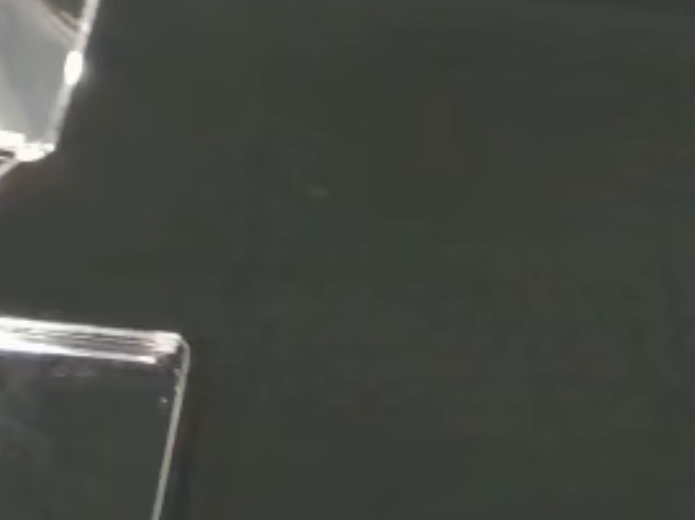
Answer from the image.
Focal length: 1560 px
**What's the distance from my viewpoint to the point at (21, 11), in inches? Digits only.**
11.2

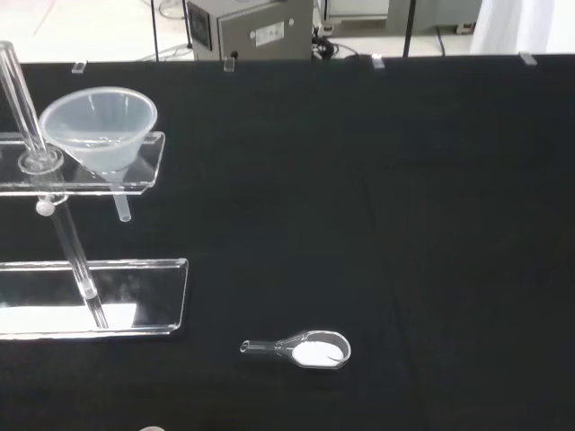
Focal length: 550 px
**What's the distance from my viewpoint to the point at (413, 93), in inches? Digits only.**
36.2

